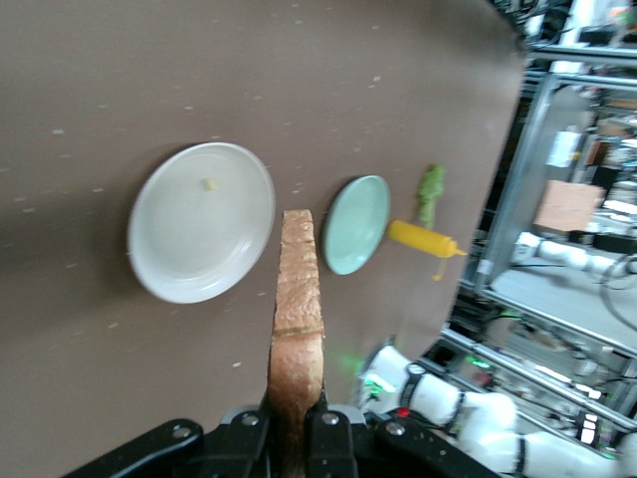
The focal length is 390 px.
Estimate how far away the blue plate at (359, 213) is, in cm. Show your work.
Actual span ~ 20.1 cm
Edges: (339, 274), (372, 175)
Apparent span = sqrt((372 - 339)**2 + (274 - 175)**2) = 104 px
Distance = focal length * actual span / apparent span = 390 * 20.1 / 104 = 75.4 cm
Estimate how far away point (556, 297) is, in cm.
247.0
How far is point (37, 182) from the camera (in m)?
0.33
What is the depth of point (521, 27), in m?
1.14
